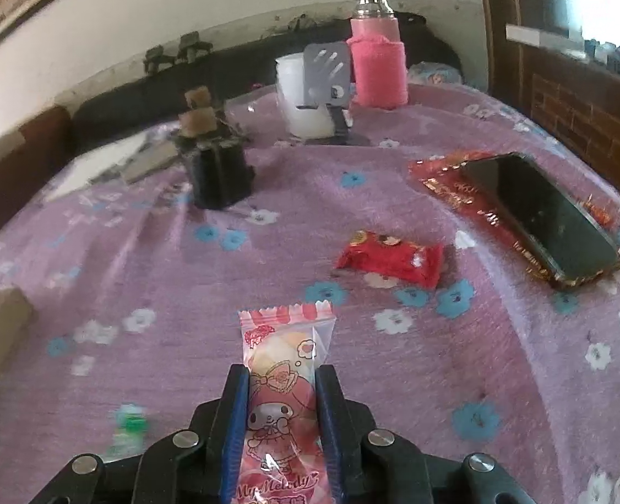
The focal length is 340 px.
### Relative to the camera, is the red snack packet at pixel (392, 258) farther off than the black stand at pixel (218, 172)?
No

### Tell me the distance from the viewpoint to the small green packet at pixel (130, 426).
About 148 millimeters from the camera.

### Tell me the distance from the viewpoint to the white cup at pixel (292, 86).
I'd estimate 368 millimeters.

### Find the depth of the pink cartoon-printed snack packet at pixel (283, 426).
Approximately 101 millimeters.

### Measure the pink-sleeved bottle at pixel (378, 57) to the phone at pixel (540, 219), straight line.
approx 325 millimeters

